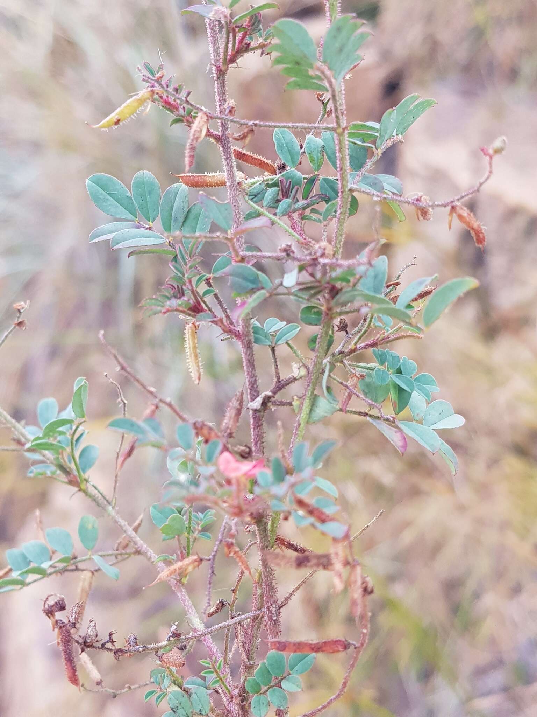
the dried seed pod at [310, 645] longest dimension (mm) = 17
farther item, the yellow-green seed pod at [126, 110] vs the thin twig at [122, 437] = thin twig
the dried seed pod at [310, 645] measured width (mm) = 2
